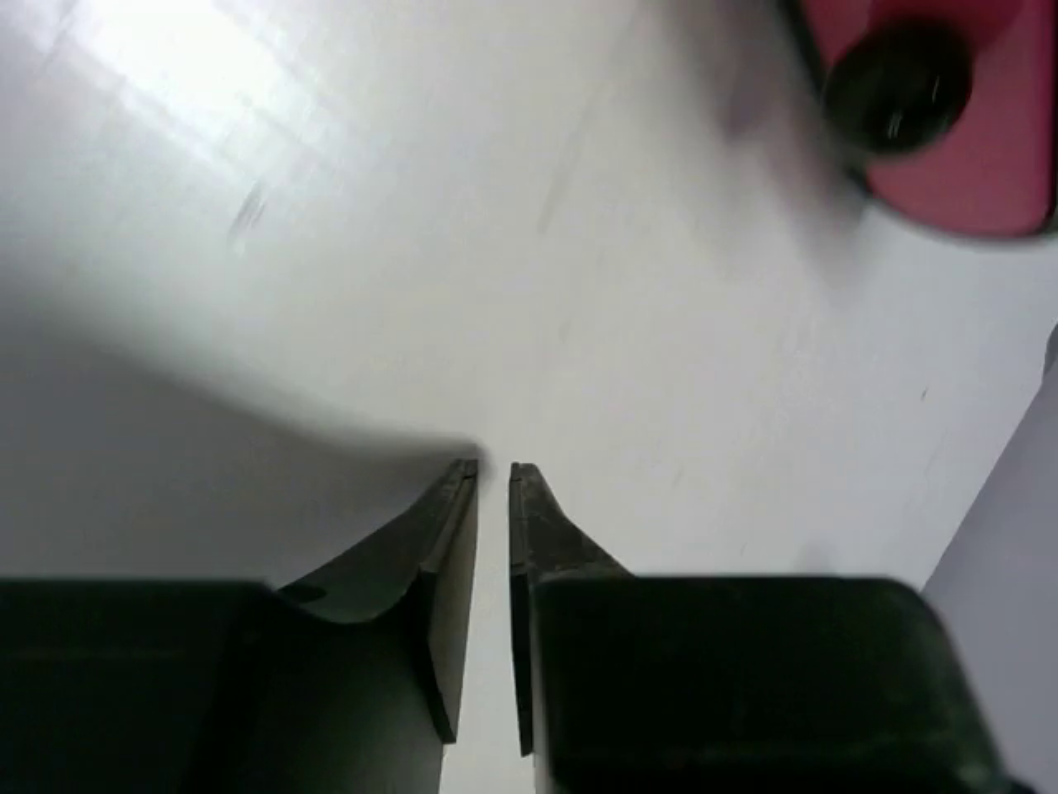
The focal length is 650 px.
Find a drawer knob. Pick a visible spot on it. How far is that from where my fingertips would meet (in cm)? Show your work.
Where the fingertips would meet: pixel (493, 476), depth ~ 14.9 cm
Drawer knob: pixel (896, 86), depth ~ 13.5 cm
Forward = object depth - fingertip depth = 13.5 - 14.9 = -1.4 cm
Right of the fingertips ~ 8.5 cm
Down from the fingertips ~ -8.3 cm
Distance = sqrt(forward**2 + right**2 + down**2) = sqrt((-1.4)**2 + 8.5**2 + (-8.3)**2) = 12.0 cm
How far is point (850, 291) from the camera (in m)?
0.26
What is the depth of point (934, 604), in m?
0.70
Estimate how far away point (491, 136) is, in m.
0.12
